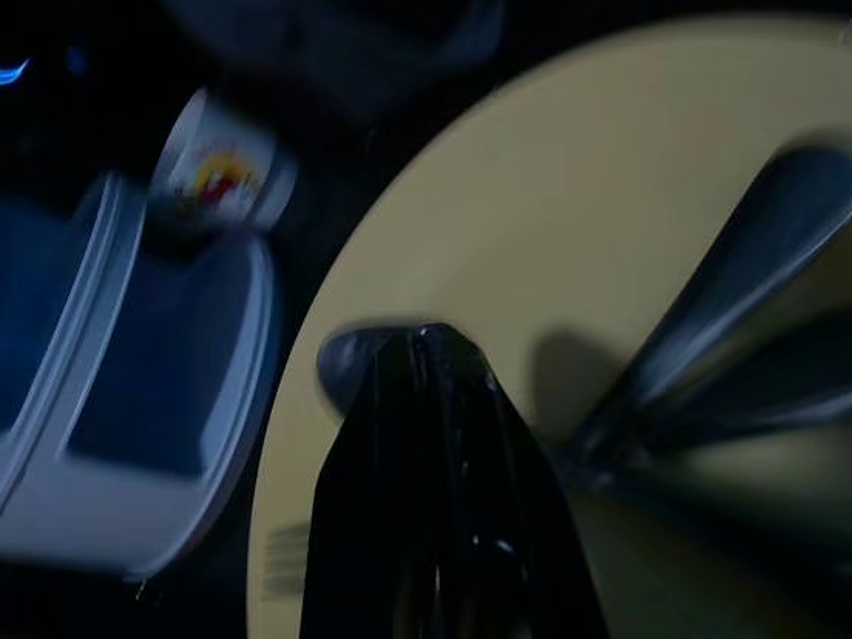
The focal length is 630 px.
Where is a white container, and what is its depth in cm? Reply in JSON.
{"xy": [223, 175], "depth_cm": 43.7}
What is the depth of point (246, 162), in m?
0.439
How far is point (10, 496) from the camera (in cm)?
31.1
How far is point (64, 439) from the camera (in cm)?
31.1
